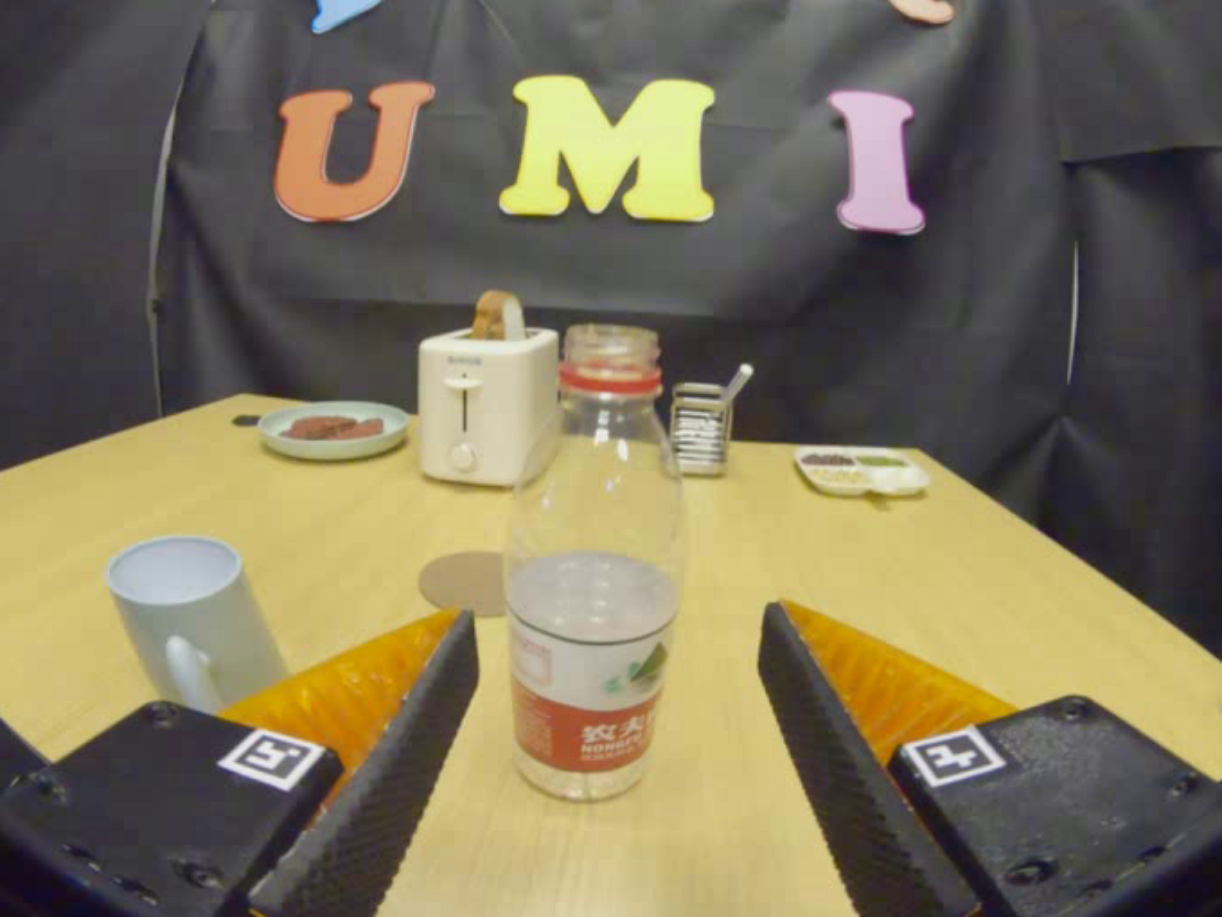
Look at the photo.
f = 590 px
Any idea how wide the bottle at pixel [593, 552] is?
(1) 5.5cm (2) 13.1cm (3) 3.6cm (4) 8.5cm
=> (1)
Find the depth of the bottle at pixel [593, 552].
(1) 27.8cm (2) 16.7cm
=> (2)
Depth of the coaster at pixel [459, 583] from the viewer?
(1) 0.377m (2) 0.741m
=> (1)
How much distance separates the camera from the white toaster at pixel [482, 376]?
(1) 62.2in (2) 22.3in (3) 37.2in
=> (2)
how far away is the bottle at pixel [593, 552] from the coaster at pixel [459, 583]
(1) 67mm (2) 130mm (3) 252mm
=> (3)
